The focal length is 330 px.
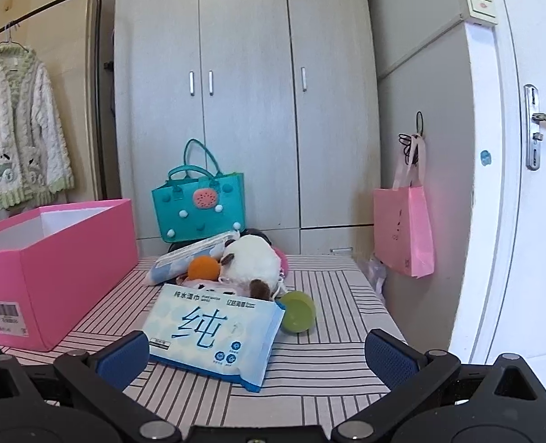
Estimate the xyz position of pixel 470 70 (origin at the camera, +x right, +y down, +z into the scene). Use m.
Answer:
(0.472, -0.374, 0.646)

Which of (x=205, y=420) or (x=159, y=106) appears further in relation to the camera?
(x=159, y=106)

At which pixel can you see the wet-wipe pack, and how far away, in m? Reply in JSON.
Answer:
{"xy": [212, 332], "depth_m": 0.269}

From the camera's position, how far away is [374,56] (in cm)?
125.2

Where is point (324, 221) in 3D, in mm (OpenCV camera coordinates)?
(210, 0, 1358)

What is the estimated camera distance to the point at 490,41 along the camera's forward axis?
2.025 feet

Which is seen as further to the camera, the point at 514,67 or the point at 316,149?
the point at 316,149

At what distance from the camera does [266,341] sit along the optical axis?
0.862 ft

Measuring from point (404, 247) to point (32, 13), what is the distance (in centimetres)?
176.1

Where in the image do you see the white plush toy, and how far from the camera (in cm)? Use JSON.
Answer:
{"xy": [250, 262], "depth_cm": 36.9}

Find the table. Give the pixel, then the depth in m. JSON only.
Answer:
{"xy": [319, 364], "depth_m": 0.266}

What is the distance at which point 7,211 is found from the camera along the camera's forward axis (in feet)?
3.42

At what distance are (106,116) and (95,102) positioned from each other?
0.429ft

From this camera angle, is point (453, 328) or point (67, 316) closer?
point (67, 316)

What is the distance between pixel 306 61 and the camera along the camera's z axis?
4.006 ft

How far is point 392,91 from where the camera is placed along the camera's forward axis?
1.19 meters

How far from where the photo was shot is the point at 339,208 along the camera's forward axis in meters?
1.35

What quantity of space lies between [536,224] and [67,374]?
3.226ft

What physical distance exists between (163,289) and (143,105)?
3.587ft

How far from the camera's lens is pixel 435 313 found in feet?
2.92
